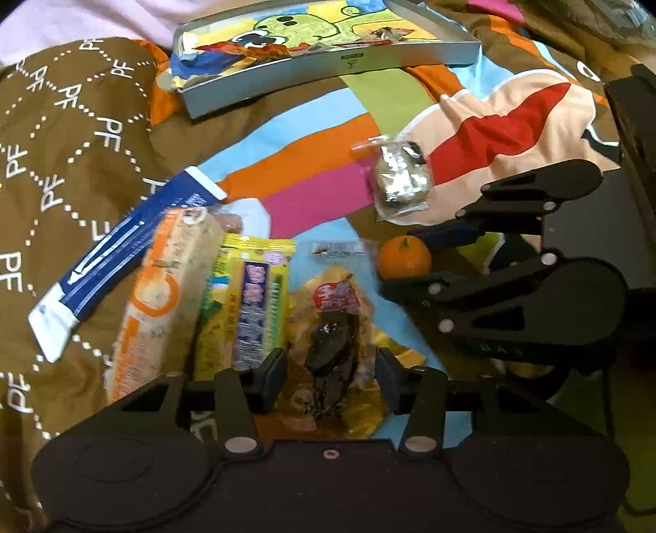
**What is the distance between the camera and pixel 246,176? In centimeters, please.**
About 22.9 centimeters

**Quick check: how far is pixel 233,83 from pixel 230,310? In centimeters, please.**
About 20.7 centimeters

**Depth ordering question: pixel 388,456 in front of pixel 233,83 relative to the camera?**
Yes

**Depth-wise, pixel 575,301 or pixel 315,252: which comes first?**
Pixel 575,301

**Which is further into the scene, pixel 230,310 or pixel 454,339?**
Pixel 230,310

